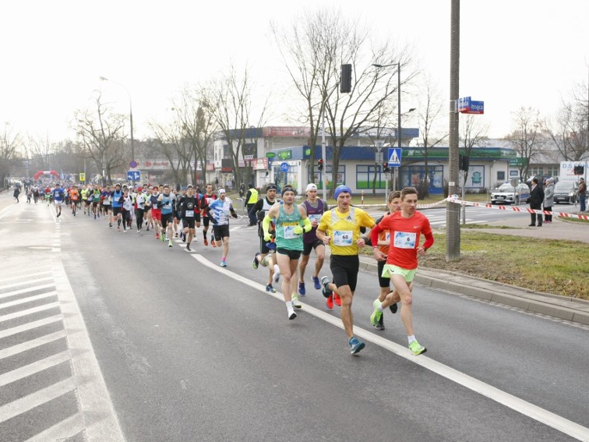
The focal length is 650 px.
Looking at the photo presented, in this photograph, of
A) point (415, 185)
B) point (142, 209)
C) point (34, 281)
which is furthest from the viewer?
point (415, 185)

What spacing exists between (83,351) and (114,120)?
63968mm

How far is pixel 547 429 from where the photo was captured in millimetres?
4551

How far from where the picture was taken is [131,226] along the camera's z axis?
2799cm

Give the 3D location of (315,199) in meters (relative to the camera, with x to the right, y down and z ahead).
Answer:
(0.34, -0.35, 10.32)

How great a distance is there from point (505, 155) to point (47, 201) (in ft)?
146

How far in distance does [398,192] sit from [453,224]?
4999mm

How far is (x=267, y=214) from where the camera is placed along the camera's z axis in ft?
30.1

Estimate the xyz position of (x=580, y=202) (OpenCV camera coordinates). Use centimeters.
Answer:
(1317, -86, 3002)

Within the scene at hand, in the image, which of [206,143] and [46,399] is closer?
[46,399]

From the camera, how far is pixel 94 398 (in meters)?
5.17

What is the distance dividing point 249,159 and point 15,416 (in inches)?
1639

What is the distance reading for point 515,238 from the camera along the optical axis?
1709 centimetres

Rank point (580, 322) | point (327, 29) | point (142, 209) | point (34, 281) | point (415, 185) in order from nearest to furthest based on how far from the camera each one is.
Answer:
point (580, 322) < point (34, 281) < point (142, 209) < point (327, 29) < point (415, 185)

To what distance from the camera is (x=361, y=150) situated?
5804 cm

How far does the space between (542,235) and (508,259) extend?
5840 millimetres

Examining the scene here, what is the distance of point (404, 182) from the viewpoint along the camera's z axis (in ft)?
194

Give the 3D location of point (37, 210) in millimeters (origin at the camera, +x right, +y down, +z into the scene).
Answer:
(-18078, -714, 45557)

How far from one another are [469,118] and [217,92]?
999 inches

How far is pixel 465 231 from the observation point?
65.4ft

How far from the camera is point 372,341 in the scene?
23.5ft

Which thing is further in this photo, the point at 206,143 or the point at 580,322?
the point at 206,143

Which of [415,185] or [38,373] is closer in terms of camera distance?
[38,373]
